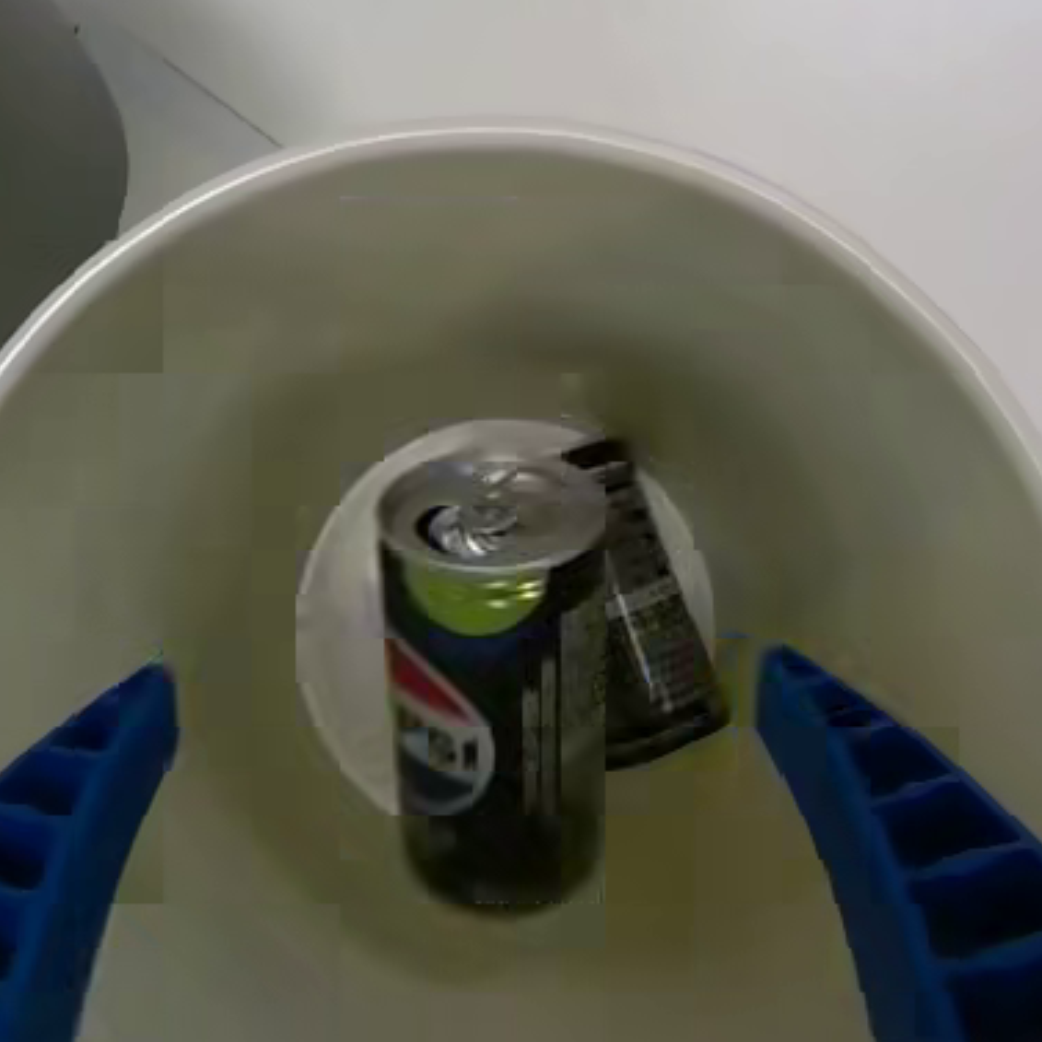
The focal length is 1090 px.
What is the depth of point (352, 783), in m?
0.368
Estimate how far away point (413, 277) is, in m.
0.247
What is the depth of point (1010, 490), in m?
0.179
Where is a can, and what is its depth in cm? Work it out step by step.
Location: (659, 678)
Endpoints: (628, 451), (669, 749)
Span in the image = sqrt((669 - 628)^2 + (749 - 451)^2) = 301 px
True span: about 9.6 cm
Depth = focal length * true span / span in the image = 1090 * 9.6 / 301 = 34.8 cm
